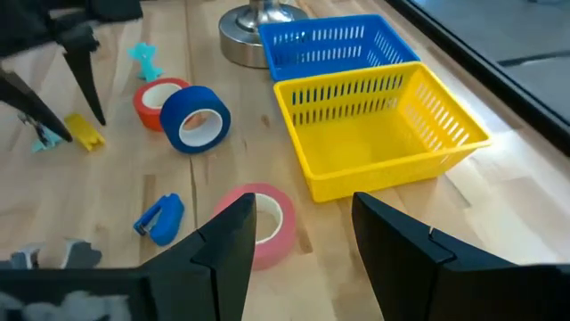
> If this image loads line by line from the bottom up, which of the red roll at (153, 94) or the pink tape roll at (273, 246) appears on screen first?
The pink tape roll
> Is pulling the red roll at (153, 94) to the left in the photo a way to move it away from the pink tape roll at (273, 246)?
Yes
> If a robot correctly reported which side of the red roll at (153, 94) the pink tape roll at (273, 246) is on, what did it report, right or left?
Right
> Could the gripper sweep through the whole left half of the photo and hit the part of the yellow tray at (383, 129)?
No
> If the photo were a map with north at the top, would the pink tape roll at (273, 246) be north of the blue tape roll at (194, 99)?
No
